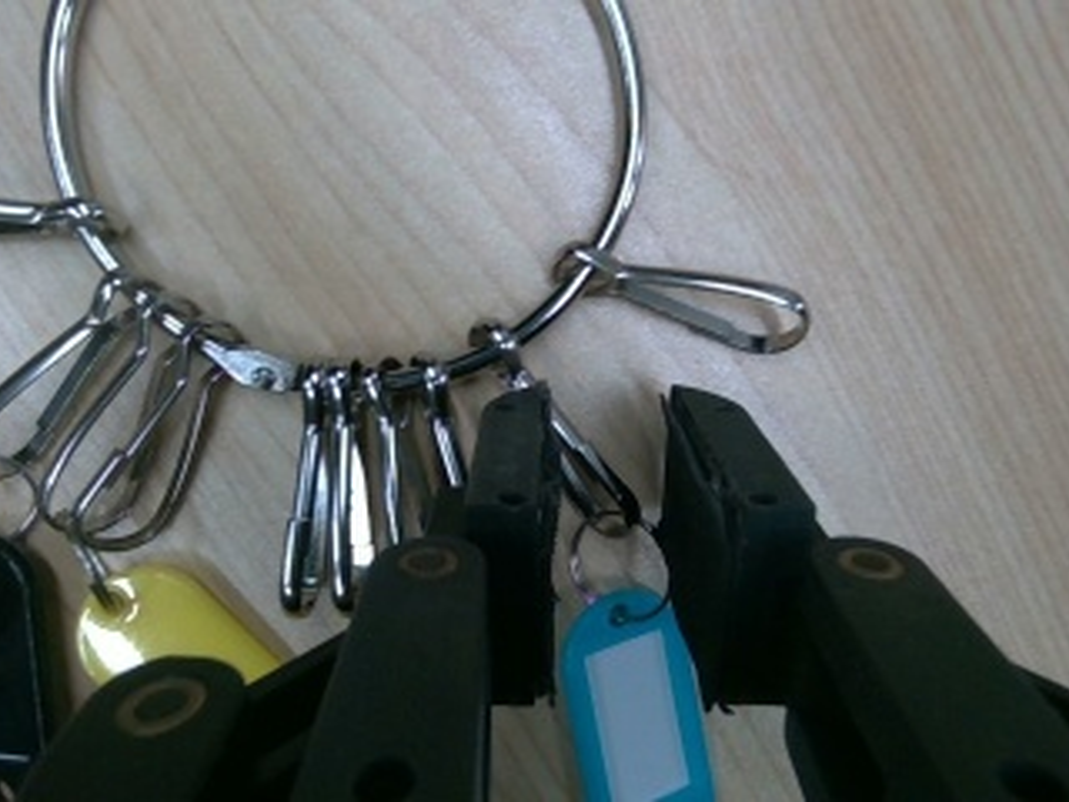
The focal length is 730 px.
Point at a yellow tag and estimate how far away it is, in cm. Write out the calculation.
Pixel: (165, 623)
Edges: (77, 625), (238, 622)
Size in the image = √((238 - 77)² + (625 - 622)²) = 161 px
True size ≈ 2.4 cm
Depth = focal length · true size / size in the image = 730 · 2.4 / 161 = 10.9 cm
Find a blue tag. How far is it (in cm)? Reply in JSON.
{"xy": [629, 673], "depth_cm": 11.0}
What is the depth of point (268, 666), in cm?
11.4
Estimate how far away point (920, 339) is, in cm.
11.7
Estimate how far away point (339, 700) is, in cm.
5.3
